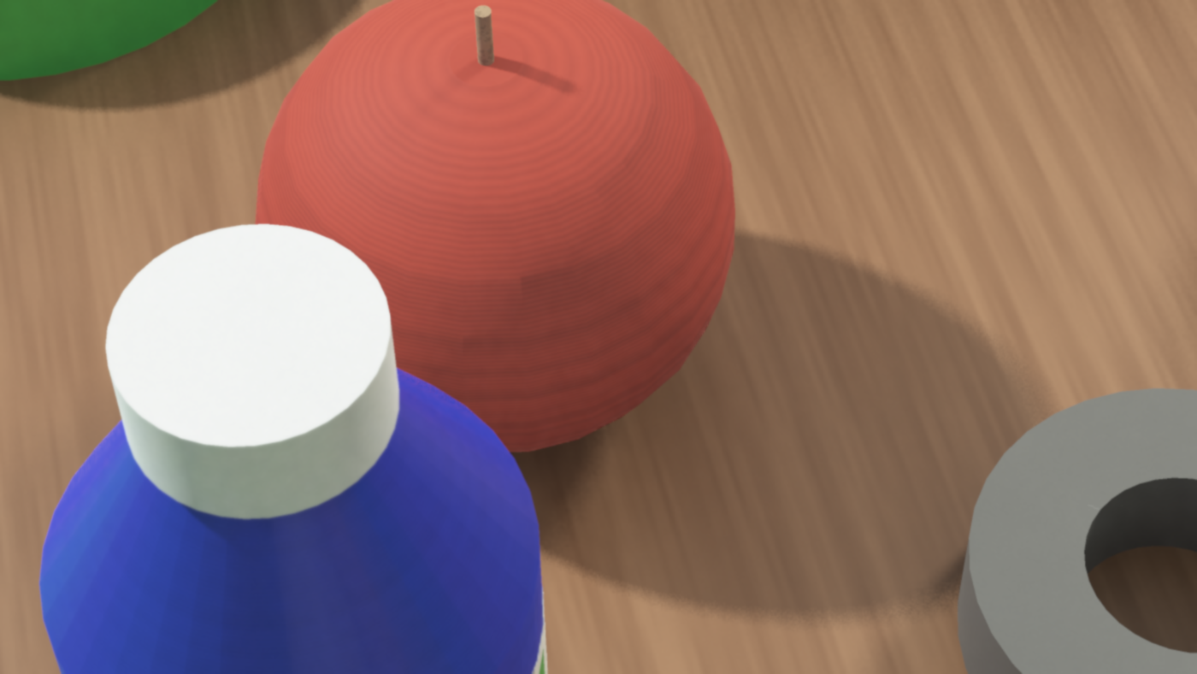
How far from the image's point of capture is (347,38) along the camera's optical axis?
41.1cm

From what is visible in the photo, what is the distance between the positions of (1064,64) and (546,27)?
131 millimetres

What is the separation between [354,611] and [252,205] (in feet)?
0.64

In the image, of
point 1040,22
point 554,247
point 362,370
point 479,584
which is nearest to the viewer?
point 362,370

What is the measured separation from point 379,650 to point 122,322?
0.05 metres

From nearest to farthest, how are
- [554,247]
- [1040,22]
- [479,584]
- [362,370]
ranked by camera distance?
[362,370]
[479,584]
[554,247]
[1040,22]

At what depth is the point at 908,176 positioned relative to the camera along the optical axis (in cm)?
47.6

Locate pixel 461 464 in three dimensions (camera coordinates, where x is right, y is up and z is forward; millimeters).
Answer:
(-16, -15, 302)

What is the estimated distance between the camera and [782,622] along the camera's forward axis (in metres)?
0.42

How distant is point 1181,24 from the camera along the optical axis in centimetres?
49.9

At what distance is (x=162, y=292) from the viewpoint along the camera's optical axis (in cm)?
28.2

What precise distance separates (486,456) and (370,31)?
4.63 inches

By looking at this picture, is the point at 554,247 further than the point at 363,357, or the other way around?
the point at 554,247

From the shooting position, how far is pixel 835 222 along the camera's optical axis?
0.47 metres

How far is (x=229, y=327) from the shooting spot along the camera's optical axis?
279 mm

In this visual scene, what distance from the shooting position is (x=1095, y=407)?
0.42 meters

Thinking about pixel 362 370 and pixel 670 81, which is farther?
pixel 670 81

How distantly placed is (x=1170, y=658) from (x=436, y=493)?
0.470 feet

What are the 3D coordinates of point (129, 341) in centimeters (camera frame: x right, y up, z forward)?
(-4.9, -0.1, 27.8)

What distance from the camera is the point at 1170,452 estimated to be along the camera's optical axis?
16.28 inches

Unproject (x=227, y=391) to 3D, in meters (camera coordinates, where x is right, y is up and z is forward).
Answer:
(-0.039, -0.006, 0.273)

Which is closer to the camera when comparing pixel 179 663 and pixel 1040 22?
pixel 179 663

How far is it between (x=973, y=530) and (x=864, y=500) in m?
0.03
